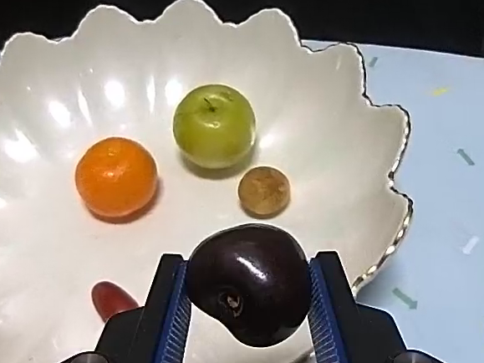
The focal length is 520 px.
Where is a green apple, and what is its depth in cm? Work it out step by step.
Location: (214, 117)
Opposite edges: (213, 84), (213, 169)
Size in pixels = 169 - 84 = 85 px
Actual size: about 4.8 cm
Depth = focal length * actual size / size in pixels = 520 * 4.8 / 85 = 29.4 cm
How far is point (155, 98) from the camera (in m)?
0.35
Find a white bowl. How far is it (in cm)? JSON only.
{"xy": [10, 253], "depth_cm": 26.4}
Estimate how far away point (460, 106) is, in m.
0.35
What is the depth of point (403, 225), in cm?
19.0
